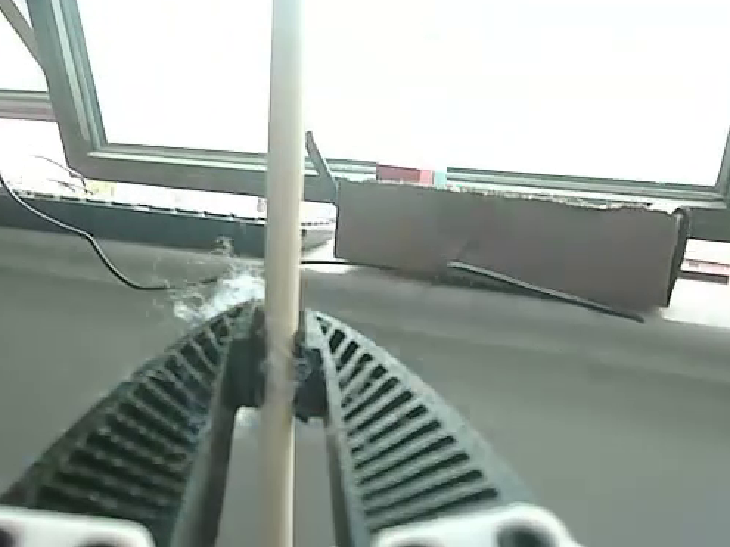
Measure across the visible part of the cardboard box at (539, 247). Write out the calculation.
Real span ≈ 17.9 cm
Edge pixels: (337, 227), (680, 262)
Apparent span = sqrt((680 - 337)^2 + (262 - 227)^2) = 345 px
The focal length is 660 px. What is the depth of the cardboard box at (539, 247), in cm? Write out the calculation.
Depth = focal length * real span / apparent span = 660 * 17.9 / 345 = 34.2 cm
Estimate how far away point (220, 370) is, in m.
0.105
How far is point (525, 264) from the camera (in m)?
0.354
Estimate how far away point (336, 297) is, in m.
0.384
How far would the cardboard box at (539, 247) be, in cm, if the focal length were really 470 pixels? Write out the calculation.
Depth = focal length * real span / apparent span = 470 * 17.9 / 345 = 24.4 cm
